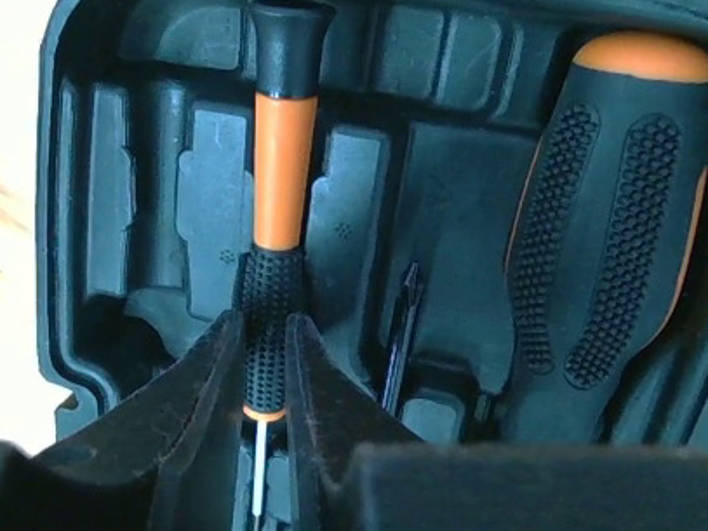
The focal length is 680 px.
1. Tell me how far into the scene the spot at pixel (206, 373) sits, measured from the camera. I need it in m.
Around 0.105 metres.
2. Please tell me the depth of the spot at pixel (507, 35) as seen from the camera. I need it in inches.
Roughly 5.3 inches from the viewpoint.
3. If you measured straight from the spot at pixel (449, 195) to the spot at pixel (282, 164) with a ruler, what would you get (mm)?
That's roughly 35 millimetres.
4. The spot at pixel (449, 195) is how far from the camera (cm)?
Roughly 14.1 centimetres from the viewpoint.
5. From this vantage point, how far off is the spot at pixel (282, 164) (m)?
That's 0.130 metres.
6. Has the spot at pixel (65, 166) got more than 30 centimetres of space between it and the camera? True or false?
False.
